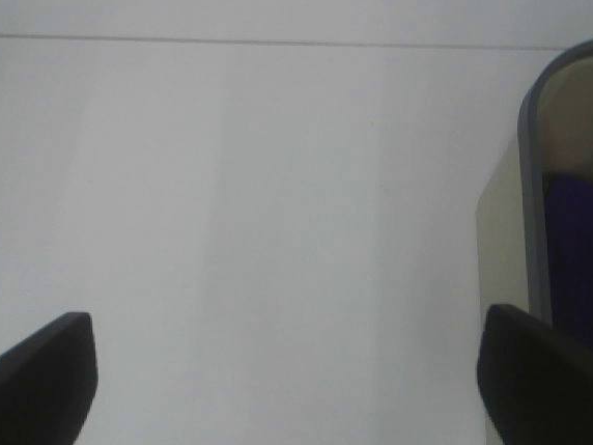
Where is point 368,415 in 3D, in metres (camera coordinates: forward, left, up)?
(0.445, -0.061, -0.162)

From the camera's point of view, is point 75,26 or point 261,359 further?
point 75,26

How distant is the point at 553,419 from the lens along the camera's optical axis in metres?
0.093

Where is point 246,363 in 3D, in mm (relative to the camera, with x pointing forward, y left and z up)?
(465, 45, -126)

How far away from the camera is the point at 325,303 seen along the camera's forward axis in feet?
1.539

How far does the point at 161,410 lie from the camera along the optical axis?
0.464 metres

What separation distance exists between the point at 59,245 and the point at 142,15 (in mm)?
260

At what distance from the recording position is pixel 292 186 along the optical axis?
497 millimetres

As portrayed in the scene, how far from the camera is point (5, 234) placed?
518 mm

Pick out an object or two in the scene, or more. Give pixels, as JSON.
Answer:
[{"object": "dark blue cloth", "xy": [580, 262]}]

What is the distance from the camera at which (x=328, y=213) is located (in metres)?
0.487

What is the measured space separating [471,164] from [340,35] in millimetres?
184

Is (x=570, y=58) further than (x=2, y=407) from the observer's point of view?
Yes

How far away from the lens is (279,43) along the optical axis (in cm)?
53.1

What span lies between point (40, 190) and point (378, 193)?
33.9 centimetres

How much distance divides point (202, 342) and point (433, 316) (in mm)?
207

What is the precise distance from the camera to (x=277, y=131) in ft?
1.674

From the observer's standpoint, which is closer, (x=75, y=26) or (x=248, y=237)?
(x=248, y=237)
